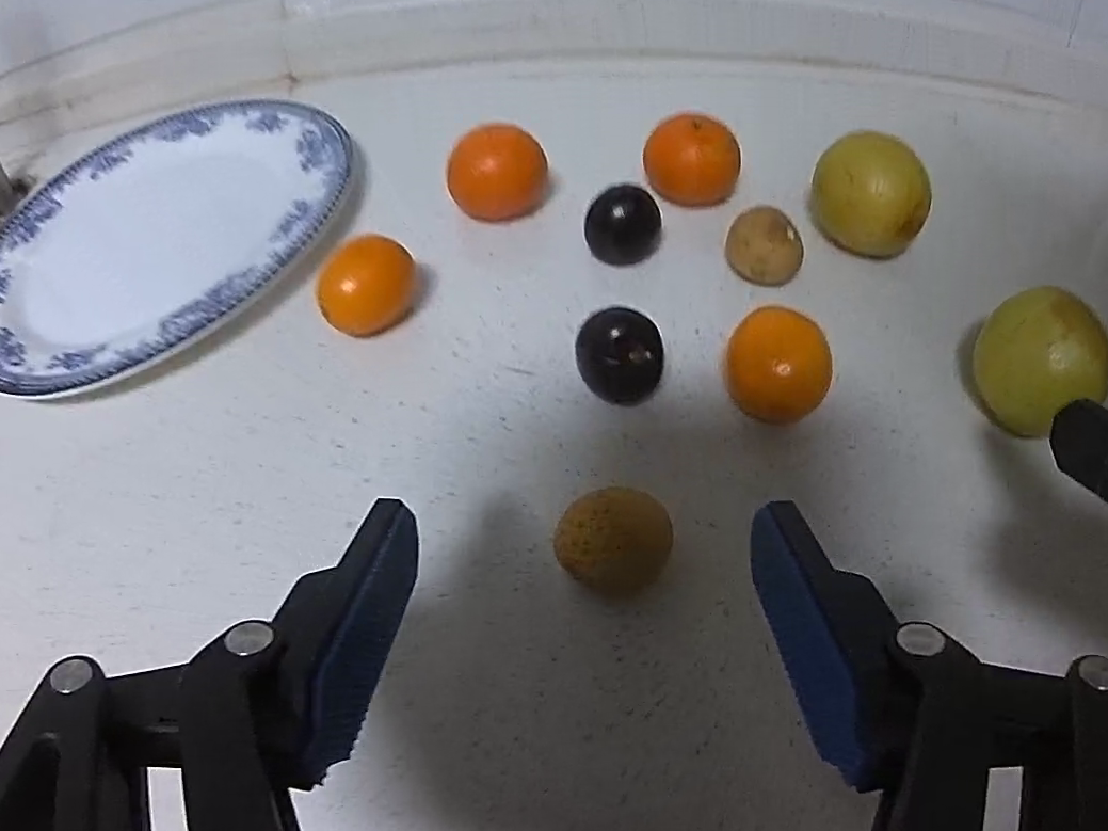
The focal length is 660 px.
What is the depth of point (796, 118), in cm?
33.7
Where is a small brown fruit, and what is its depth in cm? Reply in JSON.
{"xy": [613, 554], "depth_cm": 14.4}
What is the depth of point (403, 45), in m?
0.370
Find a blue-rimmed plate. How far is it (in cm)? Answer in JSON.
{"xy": [59, 356], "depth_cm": 19.6}
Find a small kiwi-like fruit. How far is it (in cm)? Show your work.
Pixel: (765, 246)
Opposite edges: (744, 210), (782, 285)
Size in pixels = sqrt((782 - 744)**2 + (285 - 210)**2) = 84 px
Actual size ~ 3.0 cm
Depth = focal length * actual size / size in pixels = 660 * 3.0 / 84 = 23.6 cm
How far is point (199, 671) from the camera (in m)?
0.064
